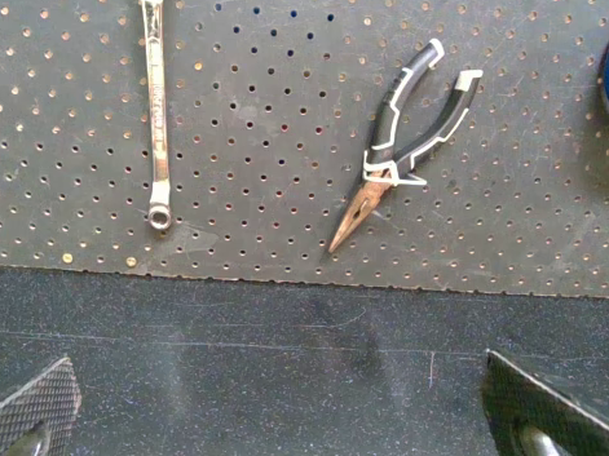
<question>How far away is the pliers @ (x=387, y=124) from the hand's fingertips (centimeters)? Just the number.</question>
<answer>25.4</answer>
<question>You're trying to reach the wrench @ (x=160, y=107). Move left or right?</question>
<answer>left</answer>
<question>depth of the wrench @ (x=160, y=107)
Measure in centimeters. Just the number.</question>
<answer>29.9</answer>
